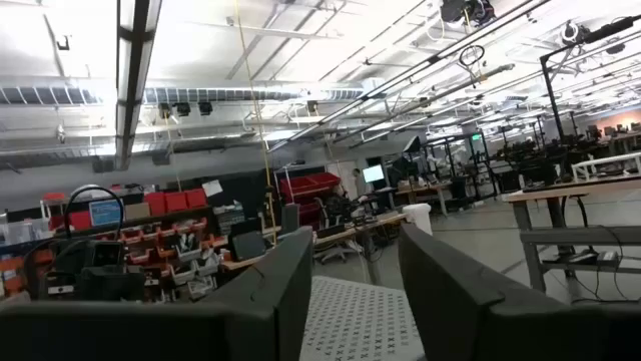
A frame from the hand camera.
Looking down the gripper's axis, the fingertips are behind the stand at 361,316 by 18.1 centimetres.
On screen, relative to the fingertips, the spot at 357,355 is lower.
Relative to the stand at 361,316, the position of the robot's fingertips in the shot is higher.
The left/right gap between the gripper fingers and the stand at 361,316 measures 3.1 centimetres right.
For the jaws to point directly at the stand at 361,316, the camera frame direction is down.
